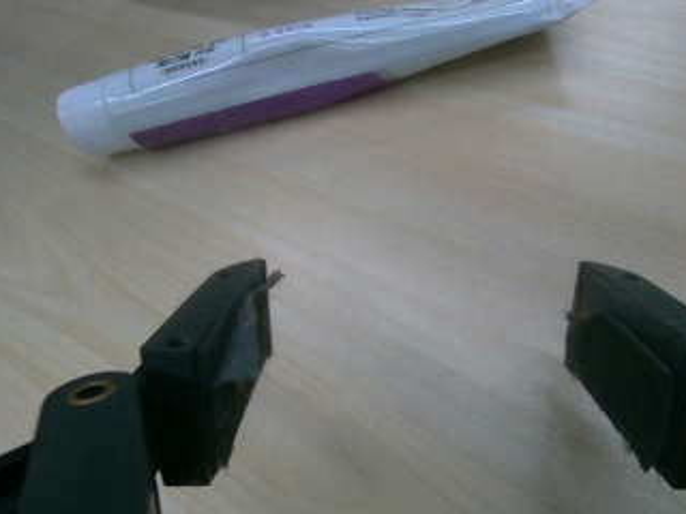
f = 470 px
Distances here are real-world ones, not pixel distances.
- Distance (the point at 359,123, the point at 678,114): 110 mm.
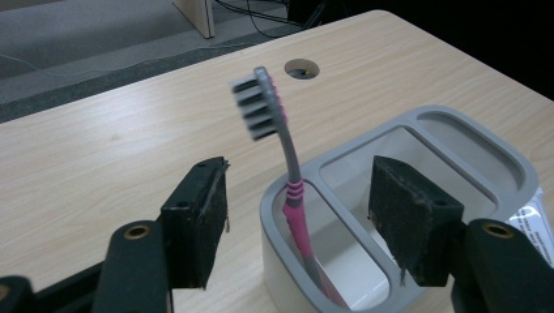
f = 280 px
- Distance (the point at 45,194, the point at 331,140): 285 mm.
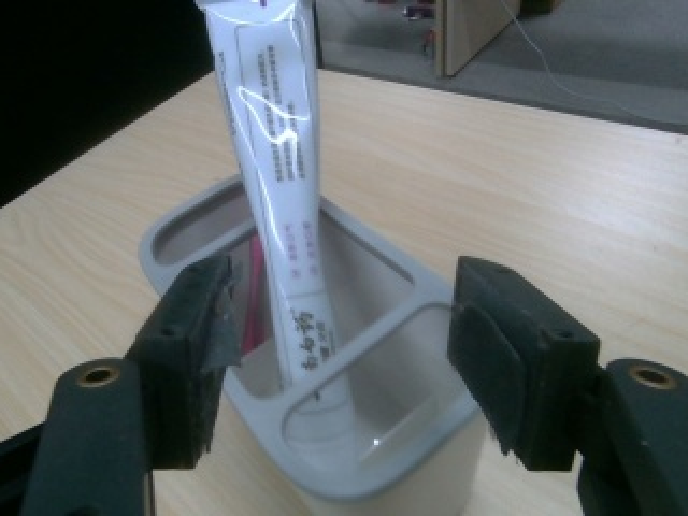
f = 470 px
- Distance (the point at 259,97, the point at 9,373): 272 mm.
